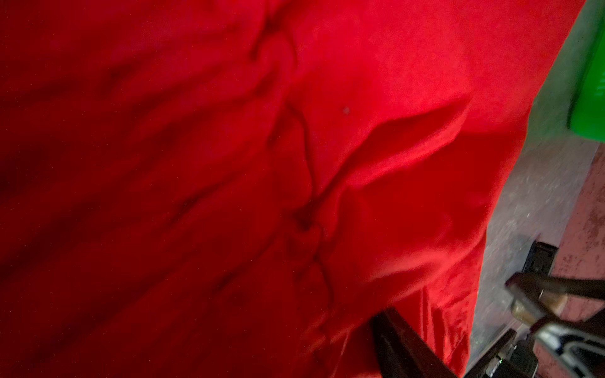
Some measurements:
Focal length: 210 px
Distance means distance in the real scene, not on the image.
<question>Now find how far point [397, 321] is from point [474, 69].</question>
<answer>It's about 5in.</answer>
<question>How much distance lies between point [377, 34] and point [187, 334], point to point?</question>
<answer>About 5in, straight-line.</answer>
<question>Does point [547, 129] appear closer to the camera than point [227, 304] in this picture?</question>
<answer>no</answer>
